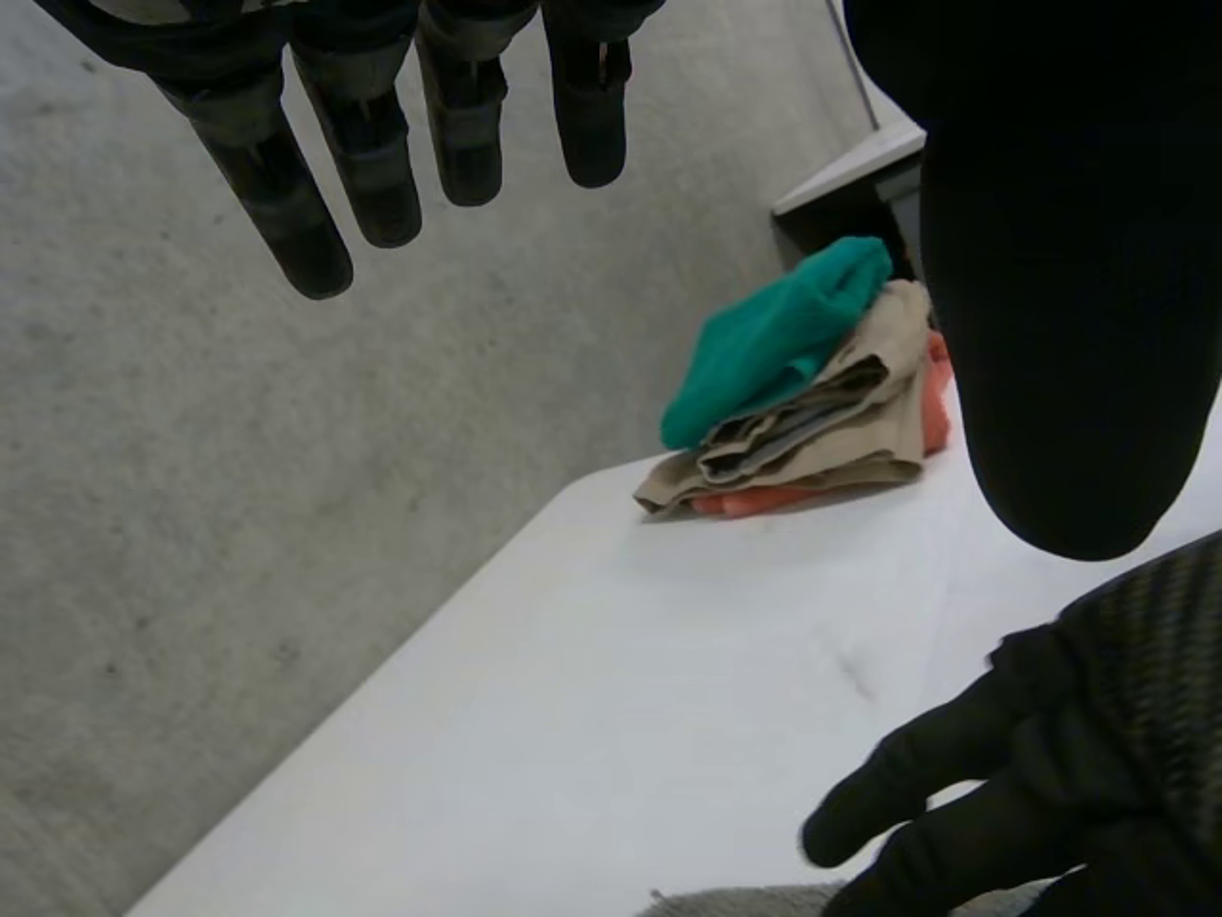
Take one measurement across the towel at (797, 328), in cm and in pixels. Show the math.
True span ~ 21.3 cm
Edges: (667, 409), (890, 271)
Span in pixels = sqrt((890 - 667)**2 + (409 - 271)**2) = 262 px
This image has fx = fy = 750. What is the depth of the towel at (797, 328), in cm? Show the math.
Distance from the camera = focal length * true span / span in pixels = 750 * 21.3 / 262 = 61.0 cm
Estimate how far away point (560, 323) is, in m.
1.06
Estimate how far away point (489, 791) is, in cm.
45.7
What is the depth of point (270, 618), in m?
0.67
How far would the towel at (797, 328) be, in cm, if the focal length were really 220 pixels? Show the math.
Distance from the camera = focal length * true span / span in pixels = 220 * 21.3 / 262 = 17.9 cm
